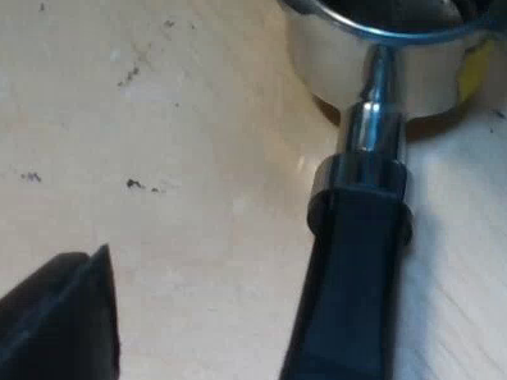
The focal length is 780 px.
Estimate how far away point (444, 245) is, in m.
0.203
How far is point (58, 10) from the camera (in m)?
0.248
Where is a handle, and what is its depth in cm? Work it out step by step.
Position in the image: (338, 358)
Edge pixels: (301, 297), (394, 309)
Apparent size = √((394 - 301)² + (309 - 297)²) = 94 px
Physical size ≈ 2.0 cm
Depth = focal length · physical size / apparent size = 780 · 2.0 / 94 = 16.6 cm
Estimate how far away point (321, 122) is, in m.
0.225
